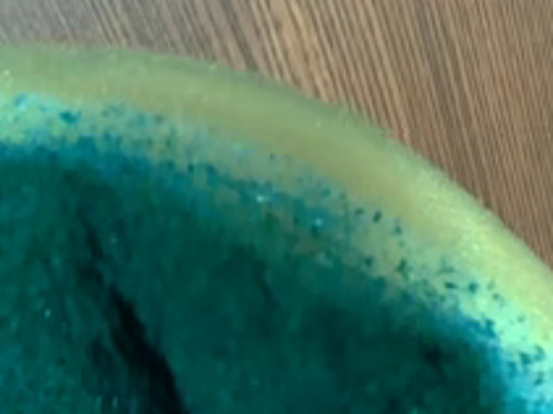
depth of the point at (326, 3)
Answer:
11 inches
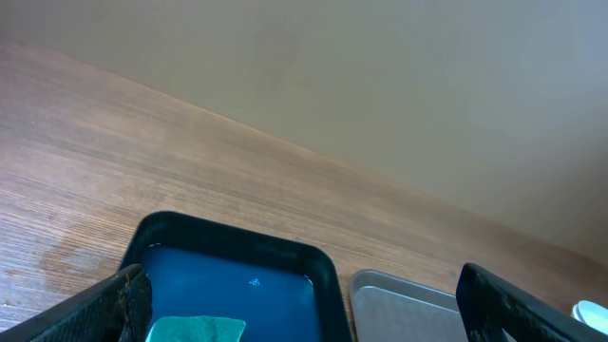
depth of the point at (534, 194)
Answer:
29 inches
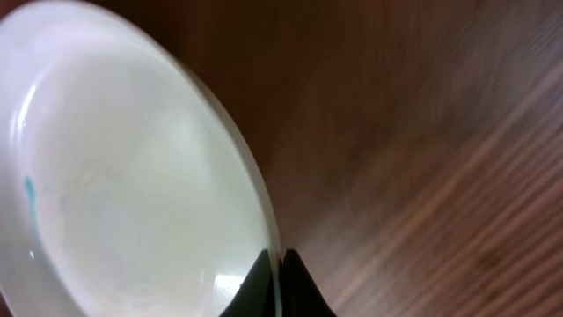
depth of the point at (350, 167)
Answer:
5 inches
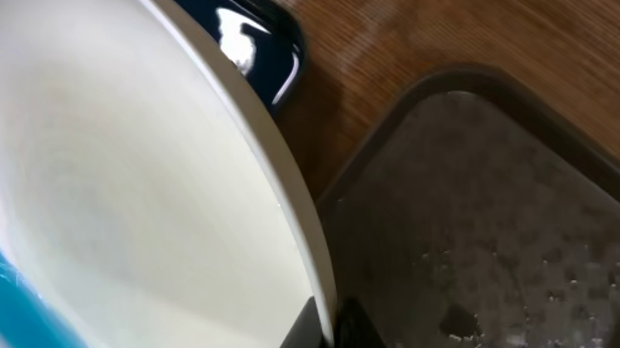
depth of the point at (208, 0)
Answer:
10 inches
